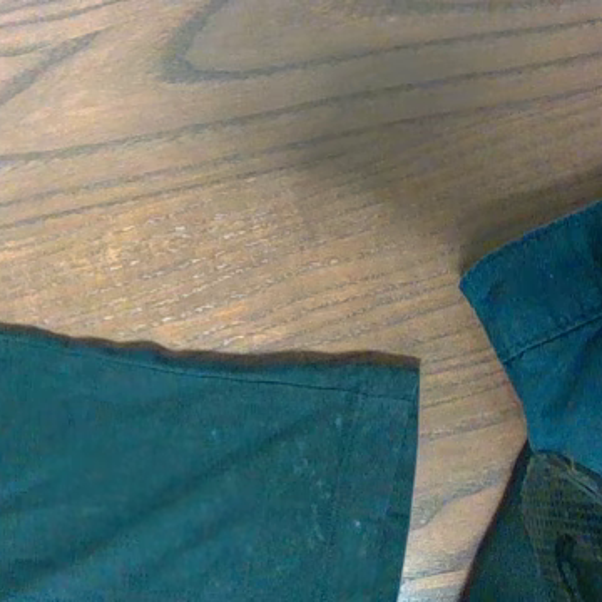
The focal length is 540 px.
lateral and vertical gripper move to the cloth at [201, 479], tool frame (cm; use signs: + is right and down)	(-2.3, 10.4)
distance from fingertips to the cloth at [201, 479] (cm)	15.8
